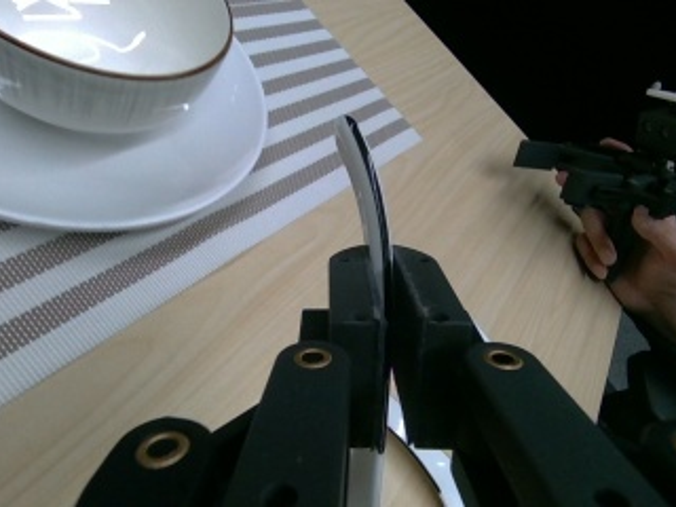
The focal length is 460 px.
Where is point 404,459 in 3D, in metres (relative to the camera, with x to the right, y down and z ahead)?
(0.033, 0.103, 0.229)

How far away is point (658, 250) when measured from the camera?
0.37m

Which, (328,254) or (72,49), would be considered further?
(328,254)

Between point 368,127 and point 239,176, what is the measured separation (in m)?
0.15

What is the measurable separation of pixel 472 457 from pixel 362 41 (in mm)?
409

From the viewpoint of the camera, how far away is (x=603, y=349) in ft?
1.23

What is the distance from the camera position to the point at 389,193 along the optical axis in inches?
12.89

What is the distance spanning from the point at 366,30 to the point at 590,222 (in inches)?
10.63

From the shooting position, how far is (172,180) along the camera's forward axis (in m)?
0.23

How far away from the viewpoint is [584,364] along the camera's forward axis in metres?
0.35

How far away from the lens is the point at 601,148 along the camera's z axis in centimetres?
40.3

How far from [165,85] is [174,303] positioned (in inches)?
3.65

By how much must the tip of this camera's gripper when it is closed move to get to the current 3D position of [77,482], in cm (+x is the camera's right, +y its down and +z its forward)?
(-10.0, 7.2, 4.5)

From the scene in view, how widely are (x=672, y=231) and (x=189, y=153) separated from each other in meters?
0.36

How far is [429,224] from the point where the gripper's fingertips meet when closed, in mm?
230

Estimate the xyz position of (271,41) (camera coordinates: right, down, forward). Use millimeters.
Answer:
(-50, -159, 341)

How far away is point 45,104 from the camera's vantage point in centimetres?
17.0

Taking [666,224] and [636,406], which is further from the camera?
[636,406]

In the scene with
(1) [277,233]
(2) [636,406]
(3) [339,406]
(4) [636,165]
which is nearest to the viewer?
(3) [339,406]

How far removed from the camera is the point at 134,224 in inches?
7.61

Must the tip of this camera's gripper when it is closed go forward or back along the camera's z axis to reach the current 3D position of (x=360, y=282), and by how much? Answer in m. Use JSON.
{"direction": "back", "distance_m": 0.025}

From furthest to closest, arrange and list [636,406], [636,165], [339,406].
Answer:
[636,406], [636,165], [339,406]

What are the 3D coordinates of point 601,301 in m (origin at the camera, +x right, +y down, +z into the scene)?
(0.238, 0.043, 0.413)

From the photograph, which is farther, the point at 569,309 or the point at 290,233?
the point at 569,309

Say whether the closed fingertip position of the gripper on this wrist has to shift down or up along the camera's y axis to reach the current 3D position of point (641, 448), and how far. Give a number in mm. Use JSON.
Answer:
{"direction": "down", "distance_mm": 17}

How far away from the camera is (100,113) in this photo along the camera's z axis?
0.18 metres

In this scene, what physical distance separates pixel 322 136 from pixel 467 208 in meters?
0.14
